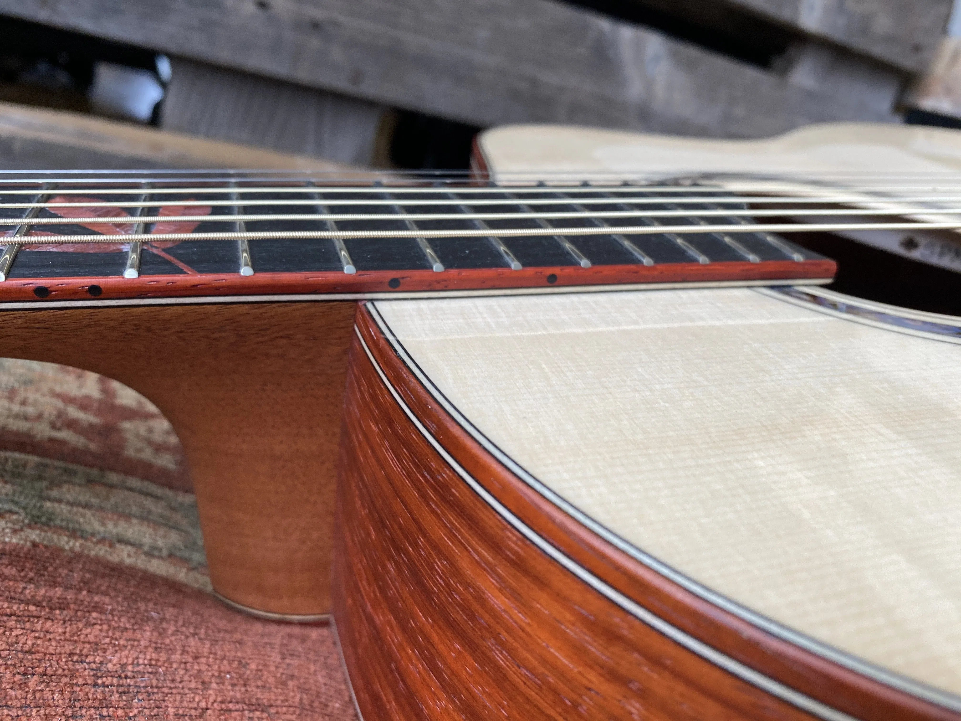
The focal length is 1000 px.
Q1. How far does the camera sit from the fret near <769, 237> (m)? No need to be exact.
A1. 0.25

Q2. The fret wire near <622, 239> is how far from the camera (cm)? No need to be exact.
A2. 23

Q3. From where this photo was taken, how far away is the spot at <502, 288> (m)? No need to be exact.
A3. 0.21

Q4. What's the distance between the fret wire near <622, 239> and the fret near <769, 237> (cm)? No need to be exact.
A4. 4

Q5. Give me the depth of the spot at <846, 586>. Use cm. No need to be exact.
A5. 15

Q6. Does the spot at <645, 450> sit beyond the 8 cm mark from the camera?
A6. Yep.

